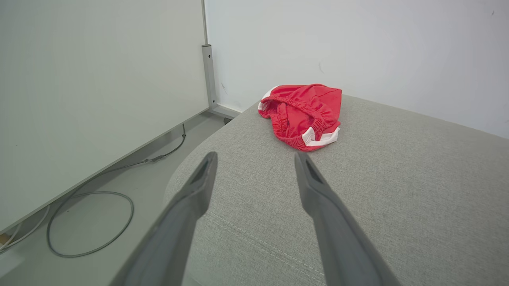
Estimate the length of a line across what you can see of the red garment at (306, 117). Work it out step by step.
Real span ≈ 15.0 cm
Opposite edges: (261, 115), (338, 119)
Apparent span = sqrt((338 - 261)^2 + (119 - 115)^2) = 77 px
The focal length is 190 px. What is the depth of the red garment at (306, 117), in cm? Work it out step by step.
Depth = focal length * real span / apparent span = 190 * 15.0 / 77 = 37.0 cm
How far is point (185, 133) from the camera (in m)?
0.939
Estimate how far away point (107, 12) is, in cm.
49.6
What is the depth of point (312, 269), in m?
0.202
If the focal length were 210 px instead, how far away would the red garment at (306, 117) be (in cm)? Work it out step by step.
Depth = focal length * real span / apparent span = 210 * 15.0 / 77 = 40.9 cm
